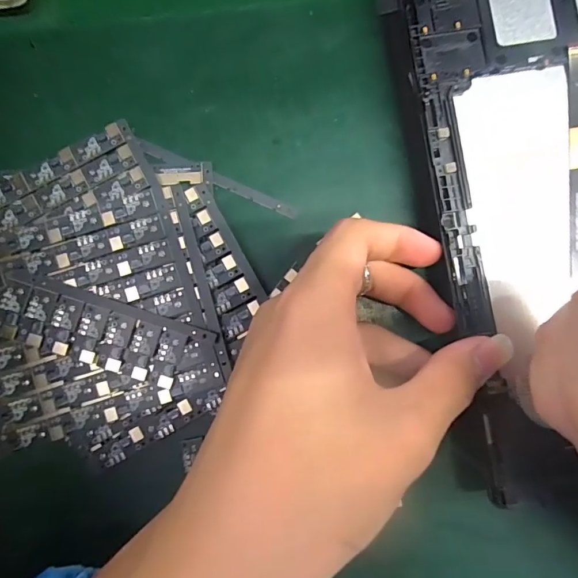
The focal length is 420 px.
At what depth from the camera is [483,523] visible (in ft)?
0.66

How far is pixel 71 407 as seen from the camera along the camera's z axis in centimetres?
19.1

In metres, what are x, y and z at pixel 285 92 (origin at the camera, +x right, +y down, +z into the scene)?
(-0.002, -0.099, 0.214)

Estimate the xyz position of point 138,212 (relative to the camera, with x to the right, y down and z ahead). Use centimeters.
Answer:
(-7.0, -3.5, 19.7)

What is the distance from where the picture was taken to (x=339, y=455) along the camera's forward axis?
12.6cm

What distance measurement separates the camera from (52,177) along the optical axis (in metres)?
0.20

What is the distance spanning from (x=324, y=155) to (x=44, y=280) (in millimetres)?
145

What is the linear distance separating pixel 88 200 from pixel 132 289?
50 mm

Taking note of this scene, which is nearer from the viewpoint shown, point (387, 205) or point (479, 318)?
point (479, 318)

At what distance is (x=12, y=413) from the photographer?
191 millimetres

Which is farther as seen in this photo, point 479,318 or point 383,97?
point 383,97

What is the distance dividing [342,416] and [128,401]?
0.11 meters

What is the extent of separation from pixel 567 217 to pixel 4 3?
292 millimetres

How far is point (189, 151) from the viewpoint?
0.690 ft

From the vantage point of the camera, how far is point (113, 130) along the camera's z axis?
0.20 m

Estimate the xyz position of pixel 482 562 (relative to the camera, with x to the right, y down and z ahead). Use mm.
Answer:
(92, 129, 201)

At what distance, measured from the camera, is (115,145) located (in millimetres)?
205

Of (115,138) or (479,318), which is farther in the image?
(115,138)

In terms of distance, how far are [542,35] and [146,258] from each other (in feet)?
0.68

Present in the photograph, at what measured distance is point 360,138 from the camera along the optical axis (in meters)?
0.21
